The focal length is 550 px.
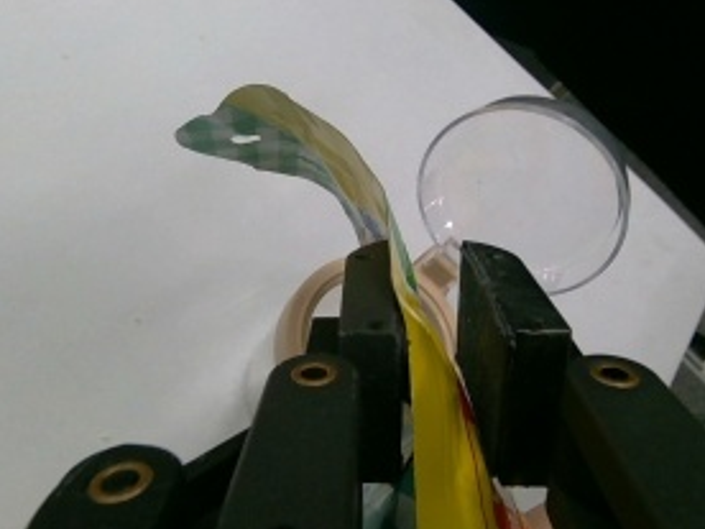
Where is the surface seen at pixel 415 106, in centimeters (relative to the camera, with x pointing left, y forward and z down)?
(-4.7, 41.3, -11.8)

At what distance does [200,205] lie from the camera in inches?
12.68

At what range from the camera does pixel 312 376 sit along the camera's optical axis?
7.6 centimetres

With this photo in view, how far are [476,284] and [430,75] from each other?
0.373 meters

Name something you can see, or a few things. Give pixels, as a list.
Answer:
- thin bag (335, 167)

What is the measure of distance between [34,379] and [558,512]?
254 mm

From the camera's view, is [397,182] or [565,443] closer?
[565,443]

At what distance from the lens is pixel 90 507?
5.6 cm

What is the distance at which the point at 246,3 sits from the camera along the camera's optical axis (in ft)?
1.302

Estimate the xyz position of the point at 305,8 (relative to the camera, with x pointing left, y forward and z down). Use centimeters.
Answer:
(3.4, 41.4, -18.9)

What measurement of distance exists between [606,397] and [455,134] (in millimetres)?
151

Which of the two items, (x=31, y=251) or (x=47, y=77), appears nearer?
(x=31, y=251)

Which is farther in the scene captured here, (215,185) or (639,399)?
(215,185)

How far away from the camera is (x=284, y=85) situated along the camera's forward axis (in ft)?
1.242

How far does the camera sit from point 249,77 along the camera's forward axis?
37.1 cm

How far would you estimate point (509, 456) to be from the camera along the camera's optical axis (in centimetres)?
8.1

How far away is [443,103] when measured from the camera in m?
0.424

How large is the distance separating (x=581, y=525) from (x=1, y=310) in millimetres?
277
